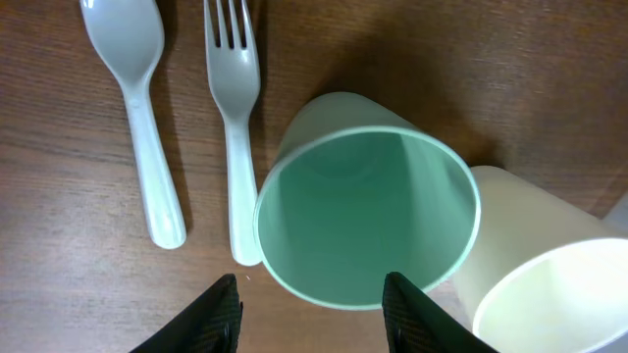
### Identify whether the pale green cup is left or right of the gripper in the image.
Right, I think.

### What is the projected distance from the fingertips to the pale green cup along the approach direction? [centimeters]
6.8 cm.

